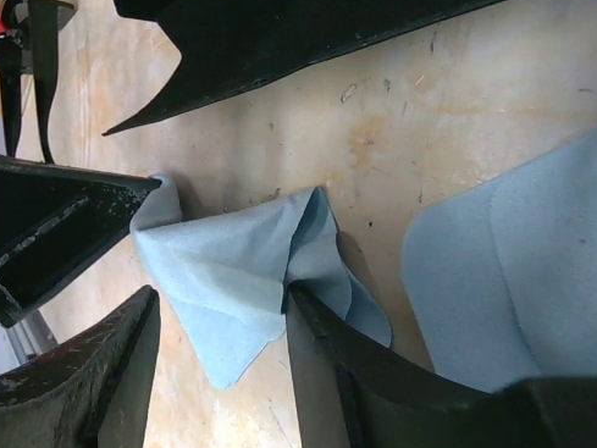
[INFO] the light blue cloth at (222,269) horizontal offset from tool tip: 0.1 centimetres left
